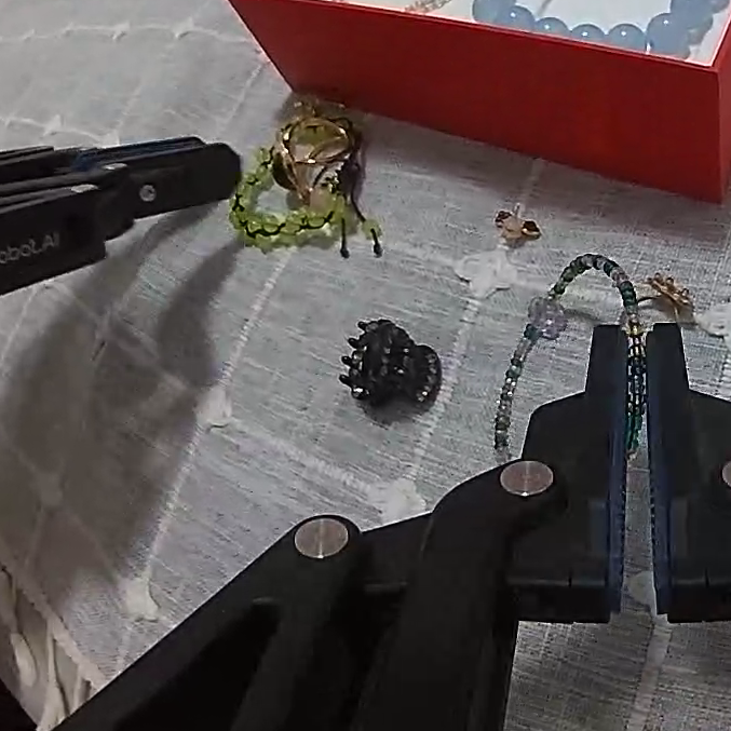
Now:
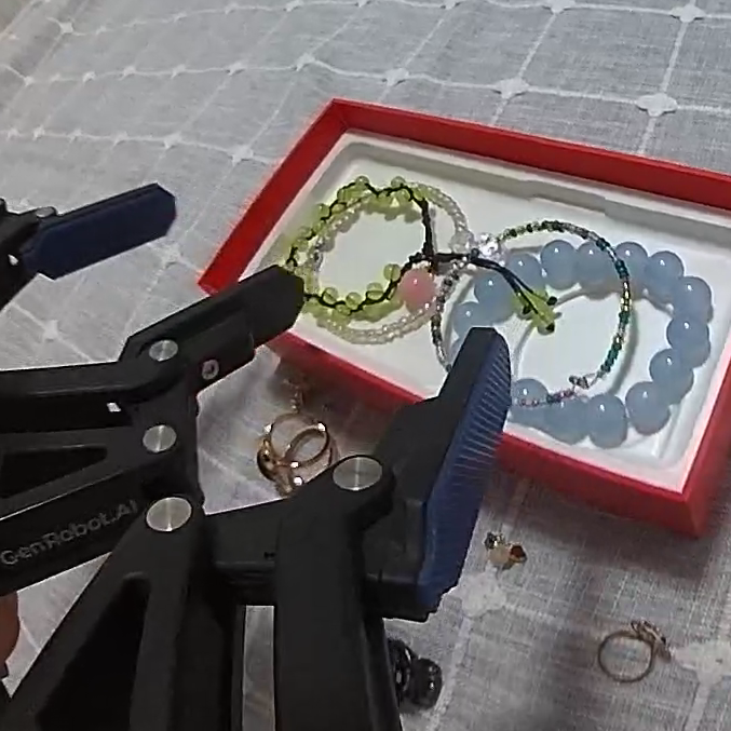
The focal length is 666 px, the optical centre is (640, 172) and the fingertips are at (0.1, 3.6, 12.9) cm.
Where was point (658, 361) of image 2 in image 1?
out of view
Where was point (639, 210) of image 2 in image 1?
out of view
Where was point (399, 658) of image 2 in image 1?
[397, 343]
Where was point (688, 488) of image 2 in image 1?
[717, 65]
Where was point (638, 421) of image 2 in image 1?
[659, 45]
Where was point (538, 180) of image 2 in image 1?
out of view
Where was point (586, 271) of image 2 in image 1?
out of view
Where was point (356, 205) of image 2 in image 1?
out of view
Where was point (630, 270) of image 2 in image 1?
out of view
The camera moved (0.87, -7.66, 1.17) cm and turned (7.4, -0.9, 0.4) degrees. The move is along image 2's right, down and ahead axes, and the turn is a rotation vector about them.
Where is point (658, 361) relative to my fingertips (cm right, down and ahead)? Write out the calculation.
Match in image 1: out of view, so can't triangulate
Estimated depth ≈ 17.8 cm
Right of the camera = (x − centre x) × depth / focal length = (658 − 640) × 17.8 / 666 = 0.5 cm
Down from the camera = (y − centre y) × depth / focal length = (361 − 172) × 17.8 / 666 = 5.1 cm
From the fingertips = (right, down, depth) − fingertips = (0.5, 5.1, 17.8) − (0.1, 3.6, 12.9) = (0.4, 1.5, 4.9) cm
Would the fingertips close on that exact spot? no
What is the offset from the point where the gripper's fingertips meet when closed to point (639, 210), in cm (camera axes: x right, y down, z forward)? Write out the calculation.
Match in image 1: out of view, so can't triangulate
Estimated depth ≈ 20.8 cm
Right of the camera = (x − centre x) × depth / focal length = (639 − 640) × 20.8 / 666 = 0.0 cm
Down from the camera = (y − centre y) × depth / focal length = (210 − 172) × 20.8 / 666 = 1.2 cm
From the fingertips = (right, down, depth) − fingertips = (0.0, 1.2, 20.8) − (0.1, 3.6, 12.9) = (-0.1, -2.4, 7.9) cm
Would the fingertips close on that exact spot? no
